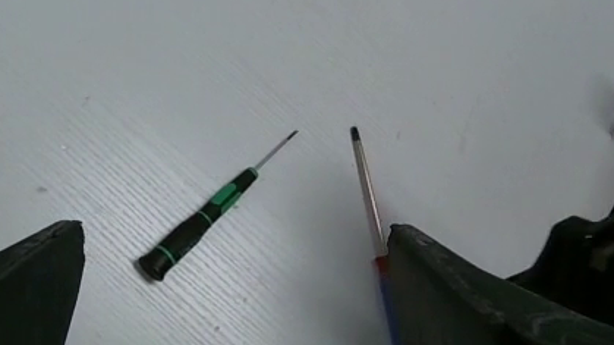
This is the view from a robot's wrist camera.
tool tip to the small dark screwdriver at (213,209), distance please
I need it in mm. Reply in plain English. The separation between the fingertips and the small dark screwdriver at (213,209) measures 218 mm.
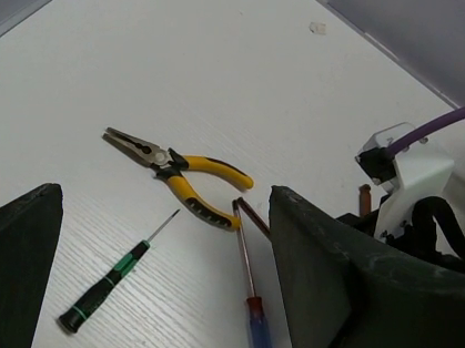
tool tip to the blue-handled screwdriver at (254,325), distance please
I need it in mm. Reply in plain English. The separation between the fingertips and the blue-handled screwdriver at (254,325) measures 298 mm.
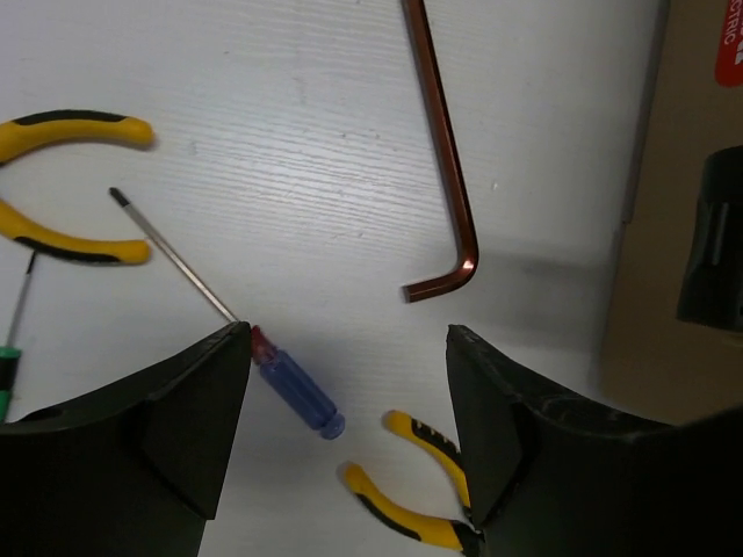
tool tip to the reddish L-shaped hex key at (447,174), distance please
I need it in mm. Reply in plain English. The separation between the fingertips and the reddish L-shaped hex key at (447,174) measures 140 mm.
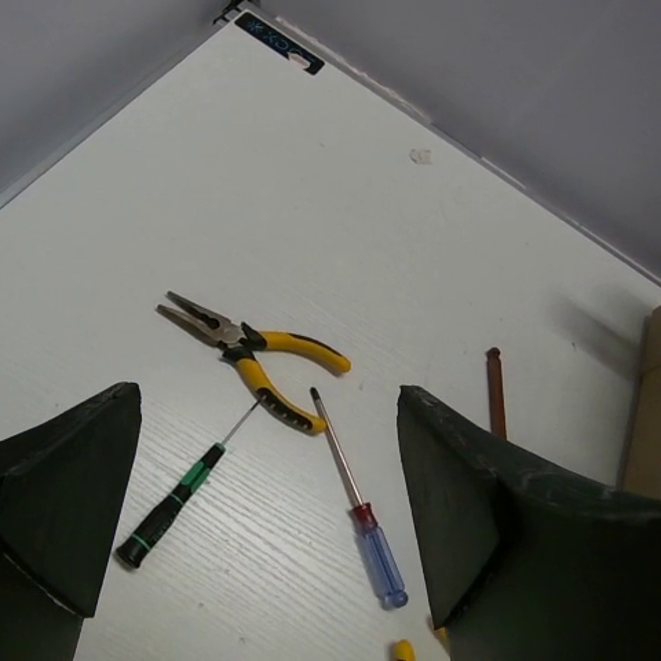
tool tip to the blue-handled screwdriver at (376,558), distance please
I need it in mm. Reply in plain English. The separation between the fingertips and the blue-handled screwdriver at (376,558) measures 287 mm.
